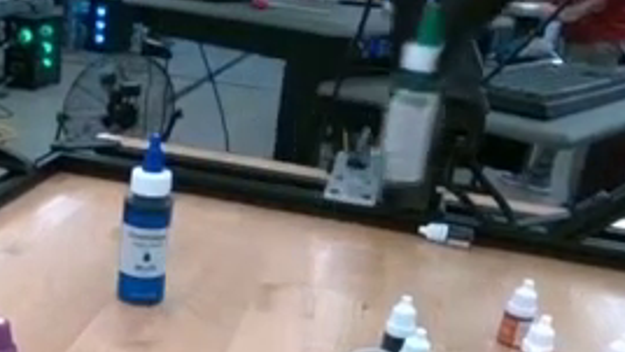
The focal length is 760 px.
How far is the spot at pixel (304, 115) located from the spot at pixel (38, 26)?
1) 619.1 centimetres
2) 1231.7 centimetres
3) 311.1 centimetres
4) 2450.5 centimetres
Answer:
3
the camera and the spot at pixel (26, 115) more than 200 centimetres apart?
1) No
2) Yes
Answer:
2
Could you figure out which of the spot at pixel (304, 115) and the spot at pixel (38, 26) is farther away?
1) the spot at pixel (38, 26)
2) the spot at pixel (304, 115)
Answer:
1
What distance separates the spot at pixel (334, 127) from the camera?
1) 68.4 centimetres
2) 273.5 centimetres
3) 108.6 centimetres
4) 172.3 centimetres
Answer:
3
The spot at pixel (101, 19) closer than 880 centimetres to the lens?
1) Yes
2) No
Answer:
1
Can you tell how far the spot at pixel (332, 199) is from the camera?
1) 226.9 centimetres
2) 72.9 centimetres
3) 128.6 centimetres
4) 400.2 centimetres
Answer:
2
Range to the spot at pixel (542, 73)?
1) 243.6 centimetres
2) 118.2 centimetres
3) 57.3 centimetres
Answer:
2
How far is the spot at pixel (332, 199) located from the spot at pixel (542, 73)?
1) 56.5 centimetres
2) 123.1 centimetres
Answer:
1
